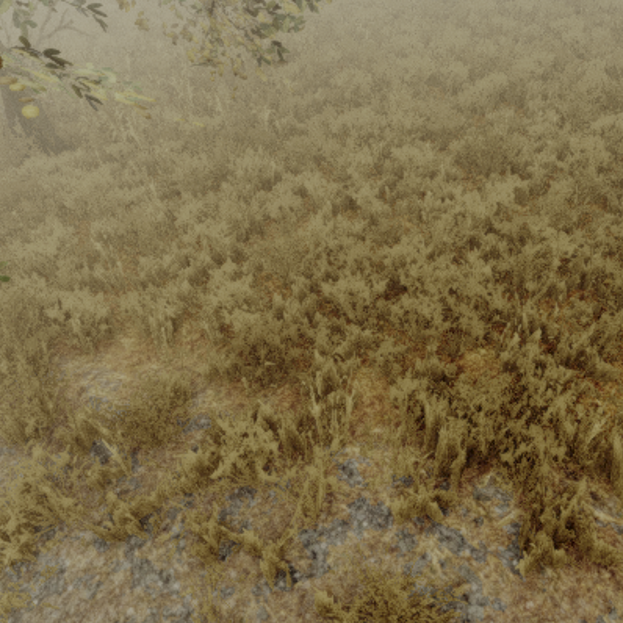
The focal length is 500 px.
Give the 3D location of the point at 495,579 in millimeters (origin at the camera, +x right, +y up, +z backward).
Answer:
(1181, -1687, -3310)

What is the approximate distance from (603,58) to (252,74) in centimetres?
649

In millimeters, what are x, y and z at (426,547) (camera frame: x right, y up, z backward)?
(785, -1561, -3503)

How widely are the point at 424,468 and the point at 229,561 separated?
4.94ft

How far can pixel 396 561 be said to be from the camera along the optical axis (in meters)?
3.47

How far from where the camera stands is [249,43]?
632cm

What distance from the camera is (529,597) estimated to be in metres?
3.22

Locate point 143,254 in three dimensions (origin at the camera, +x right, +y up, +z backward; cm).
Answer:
(-213, 76, -651)

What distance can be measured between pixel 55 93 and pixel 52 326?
6.53m

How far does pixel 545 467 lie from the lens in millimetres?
3392

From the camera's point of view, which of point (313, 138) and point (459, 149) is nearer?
point (459, 149)

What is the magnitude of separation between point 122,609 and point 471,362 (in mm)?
3279

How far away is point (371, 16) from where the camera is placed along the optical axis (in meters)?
11.4

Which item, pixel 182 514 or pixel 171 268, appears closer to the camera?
pixel 182 514

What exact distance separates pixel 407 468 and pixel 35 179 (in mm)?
6347

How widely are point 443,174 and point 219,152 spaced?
124 inches

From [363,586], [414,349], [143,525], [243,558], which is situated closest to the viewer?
[363,586]

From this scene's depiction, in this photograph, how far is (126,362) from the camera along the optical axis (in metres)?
5.20

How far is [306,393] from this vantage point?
4667mm

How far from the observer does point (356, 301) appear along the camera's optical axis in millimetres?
4824

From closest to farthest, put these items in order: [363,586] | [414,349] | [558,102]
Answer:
1. [363,586]
2. [414,349]
3. [558,102]

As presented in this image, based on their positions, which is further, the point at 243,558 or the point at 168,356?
the point at 168,356

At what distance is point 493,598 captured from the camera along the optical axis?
324cm
